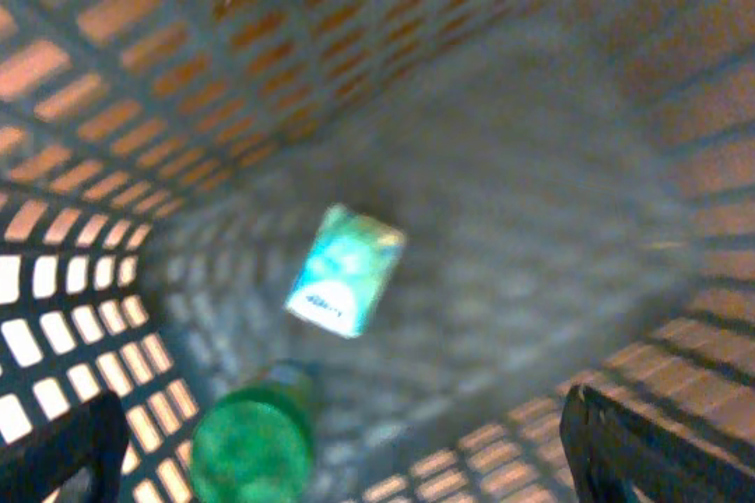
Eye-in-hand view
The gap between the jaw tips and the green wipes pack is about 19.7cm.
